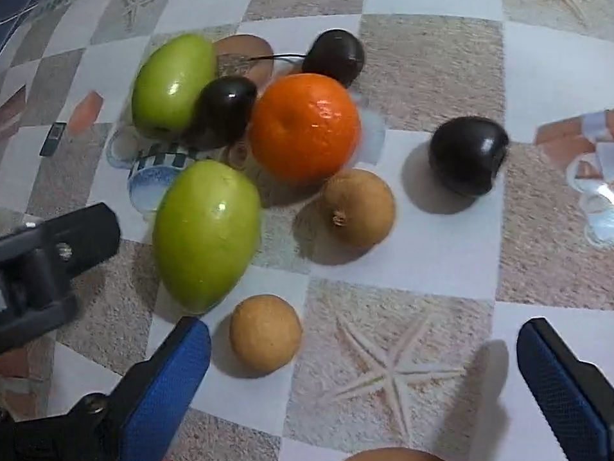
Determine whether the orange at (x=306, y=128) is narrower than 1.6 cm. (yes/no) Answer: No.
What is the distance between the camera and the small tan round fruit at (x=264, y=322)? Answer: 11.8 cm.
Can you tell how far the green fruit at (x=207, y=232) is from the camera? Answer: 12.0 cm.
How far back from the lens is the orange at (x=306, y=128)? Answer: 12.5 cm.
